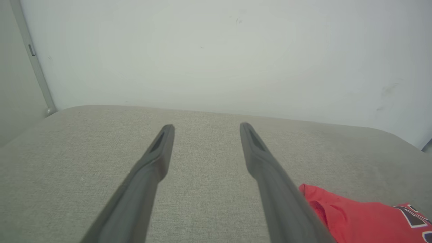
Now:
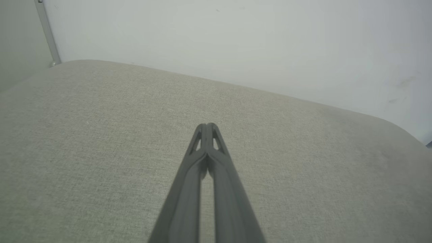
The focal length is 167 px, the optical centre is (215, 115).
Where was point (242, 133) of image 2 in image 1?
[236, 169]
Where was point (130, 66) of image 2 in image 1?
[123, 109]
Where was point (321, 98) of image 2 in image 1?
[313, 115]
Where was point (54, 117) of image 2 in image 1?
[49, 176]
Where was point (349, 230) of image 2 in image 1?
out of view
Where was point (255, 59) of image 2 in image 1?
[243, 87]
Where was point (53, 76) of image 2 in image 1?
[48, 130]
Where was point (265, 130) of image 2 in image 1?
hidden
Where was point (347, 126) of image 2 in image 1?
[340, 144]
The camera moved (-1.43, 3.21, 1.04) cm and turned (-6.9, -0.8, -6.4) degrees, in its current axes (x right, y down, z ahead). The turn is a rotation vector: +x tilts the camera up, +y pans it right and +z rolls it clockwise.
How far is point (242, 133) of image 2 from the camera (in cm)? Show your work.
Same point in image 1: (236, 169)
Lens distortion: small
Without the rotation = (236, 169) rotated by (6.9, 0.8, 6.4) degrees = (233, 150)
Parallax in y = 150 - 133 = 17 px
Pixels from centre = 150 - 115 = 35 px
Depth = (focal length * move down - pixels from centre * move ahead) / parallax = (167 * 3.21 - 35 * 1.04) / 17 = (536.07 - 36.4) / 17 = 499.67 / 17 = 29.4 cm
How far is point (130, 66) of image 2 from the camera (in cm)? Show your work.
Same point in image 1: (123, 109)
Lens distortion: small
Without the rotation = (123, 109) rotated by (6.9, 0.8, 6.4) degrees = (127, 79)
Parallax in y = 79 - 66 = 13 px
Pixels from centre = 79 - 115 = -36 px
Depth = (focal length * move down - pixels from centre * move ahead) / parallax = (167 * 3.21 - (-36) * 1.04) / 13 = (536.07 - (-37.44)) / 13 = 573.51 / 13 = 44.1 cm
